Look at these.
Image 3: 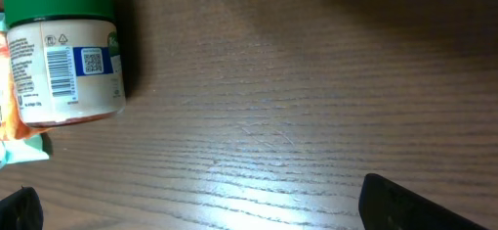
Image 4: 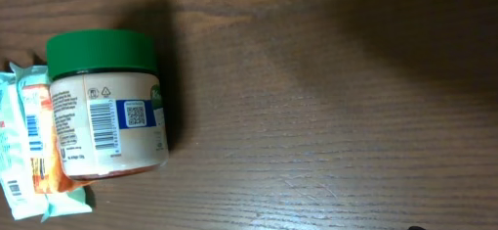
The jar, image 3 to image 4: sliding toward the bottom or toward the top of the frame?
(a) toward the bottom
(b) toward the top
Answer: a
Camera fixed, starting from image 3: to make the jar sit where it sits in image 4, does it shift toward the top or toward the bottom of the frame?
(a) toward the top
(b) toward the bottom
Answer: b
